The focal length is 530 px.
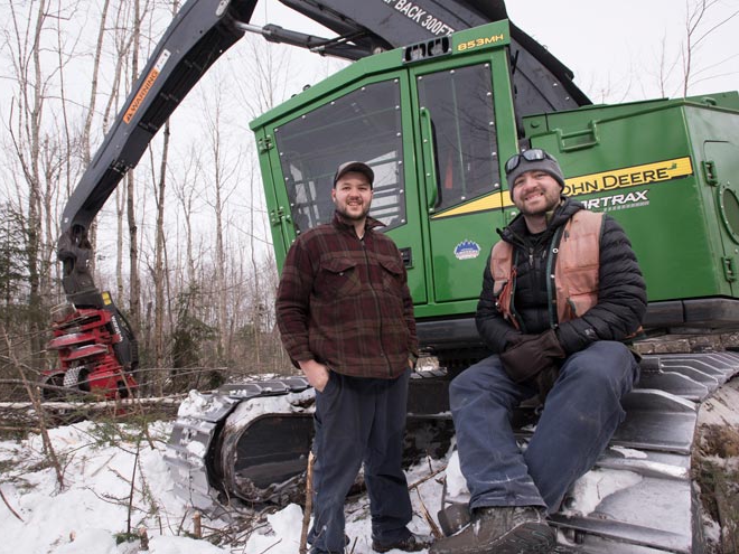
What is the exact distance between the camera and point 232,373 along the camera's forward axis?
321 inches

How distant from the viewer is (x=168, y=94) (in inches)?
213

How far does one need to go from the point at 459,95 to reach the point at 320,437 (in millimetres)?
2131

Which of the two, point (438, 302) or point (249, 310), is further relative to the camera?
point (249, 310)

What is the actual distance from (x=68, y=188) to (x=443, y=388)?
760 inches

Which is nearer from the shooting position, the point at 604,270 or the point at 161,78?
the point at 604,270

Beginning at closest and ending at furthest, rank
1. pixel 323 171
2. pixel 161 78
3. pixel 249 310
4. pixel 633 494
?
pixel 633 494
pixel 323 171
pixel 161 78
pixel 249 310

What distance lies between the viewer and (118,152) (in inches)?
225

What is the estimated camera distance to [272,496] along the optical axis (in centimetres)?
337

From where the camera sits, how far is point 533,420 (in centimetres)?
257

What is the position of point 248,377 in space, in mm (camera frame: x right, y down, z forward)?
(-1764, 1463, 7610)

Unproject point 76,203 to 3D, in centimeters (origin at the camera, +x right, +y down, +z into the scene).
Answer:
(-351, -88, 626)

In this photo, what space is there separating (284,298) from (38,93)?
1537 cm

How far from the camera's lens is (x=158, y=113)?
5.55 meters

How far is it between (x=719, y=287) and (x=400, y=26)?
2724 mm

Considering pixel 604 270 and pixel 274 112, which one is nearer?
pixel 604 270

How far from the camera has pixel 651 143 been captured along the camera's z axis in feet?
9.52

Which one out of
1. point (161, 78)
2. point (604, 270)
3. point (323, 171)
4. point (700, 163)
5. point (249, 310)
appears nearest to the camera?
point (604, 270)

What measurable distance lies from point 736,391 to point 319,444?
2.74 metres

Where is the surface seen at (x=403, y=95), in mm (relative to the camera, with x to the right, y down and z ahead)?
(211, -1121, 3246)

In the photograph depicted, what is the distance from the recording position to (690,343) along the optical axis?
8.86 m

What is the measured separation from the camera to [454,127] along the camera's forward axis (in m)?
3.20

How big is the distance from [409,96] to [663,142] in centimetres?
146
